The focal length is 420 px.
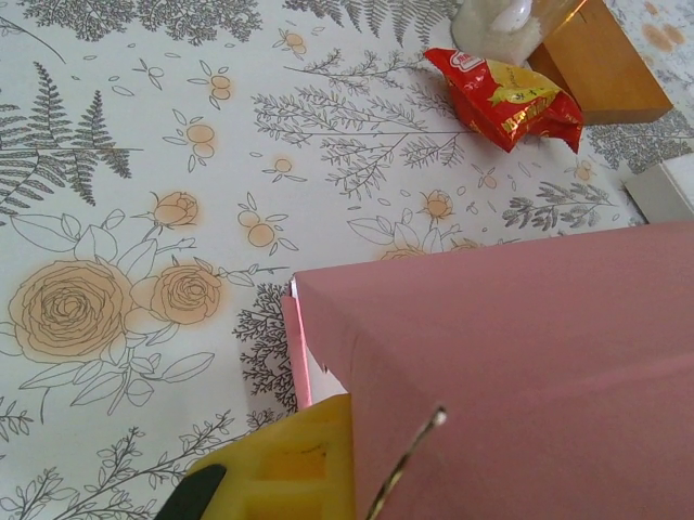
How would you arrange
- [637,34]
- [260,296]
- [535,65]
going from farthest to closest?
[637,34] → [535,65] → [260,296]

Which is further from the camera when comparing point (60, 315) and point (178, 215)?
point (178, 215)

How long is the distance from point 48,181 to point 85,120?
0.035 m

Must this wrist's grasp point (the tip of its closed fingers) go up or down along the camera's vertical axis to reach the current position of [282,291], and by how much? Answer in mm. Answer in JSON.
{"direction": "up", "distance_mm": 20}

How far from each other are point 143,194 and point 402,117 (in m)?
0.158

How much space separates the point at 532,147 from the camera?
29.6 centimetres

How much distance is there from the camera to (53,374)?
0.150m

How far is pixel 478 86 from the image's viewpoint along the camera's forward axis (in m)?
0.258

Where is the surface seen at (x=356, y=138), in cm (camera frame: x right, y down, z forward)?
(0.3, -7.1, 24.3)

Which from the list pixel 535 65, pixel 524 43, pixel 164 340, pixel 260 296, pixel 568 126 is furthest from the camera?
pixel 535 65

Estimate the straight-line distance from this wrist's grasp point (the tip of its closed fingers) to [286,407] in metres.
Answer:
0.088

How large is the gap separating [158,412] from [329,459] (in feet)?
0.379

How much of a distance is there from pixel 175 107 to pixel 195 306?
0.104 meters

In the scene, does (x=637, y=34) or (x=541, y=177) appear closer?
(x=541, y=177)

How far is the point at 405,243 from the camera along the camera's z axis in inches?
8.89

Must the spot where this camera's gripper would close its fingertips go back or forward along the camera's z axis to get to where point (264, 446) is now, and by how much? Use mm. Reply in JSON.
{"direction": "back", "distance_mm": 24}

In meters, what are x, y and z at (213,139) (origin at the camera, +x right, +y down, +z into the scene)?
(-0.069, -0.061, 0.210)

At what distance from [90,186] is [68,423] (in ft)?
0.314

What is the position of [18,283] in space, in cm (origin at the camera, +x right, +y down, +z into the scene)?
(-12.5, 0.8, 15.7)

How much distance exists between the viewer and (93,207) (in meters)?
0.177

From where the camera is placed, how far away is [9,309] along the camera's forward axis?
0.153 metres

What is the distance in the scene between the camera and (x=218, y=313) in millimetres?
178

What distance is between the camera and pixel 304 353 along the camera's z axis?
17.6cm

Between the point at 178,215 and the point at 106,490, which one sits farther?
the point at 178,215

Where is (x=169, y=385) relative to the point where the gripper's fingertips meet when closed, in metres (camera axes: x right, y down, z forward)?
(-0.071, 0.013, 0.067)

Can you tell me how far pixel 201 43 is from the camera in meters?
0.231
